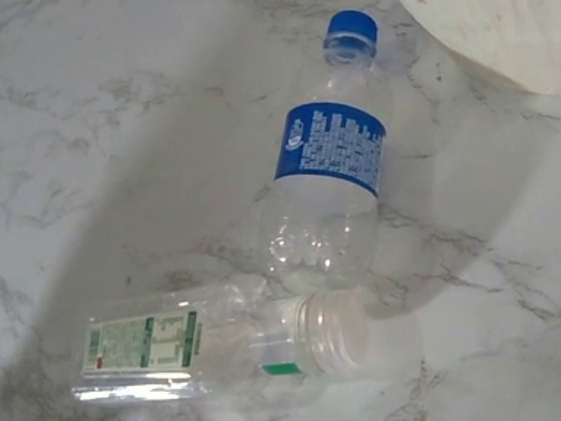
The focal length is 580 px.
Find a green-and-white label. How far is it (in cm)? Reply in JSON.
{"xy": [147, 342], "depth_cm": 30.1}
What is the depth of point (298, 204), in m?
0.301
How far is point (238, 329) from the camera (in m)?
0.299
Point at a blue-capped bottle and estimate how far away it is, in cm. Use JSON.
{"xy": [328, 167], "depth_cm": 29.4}
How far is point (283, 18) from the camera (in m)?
0.408
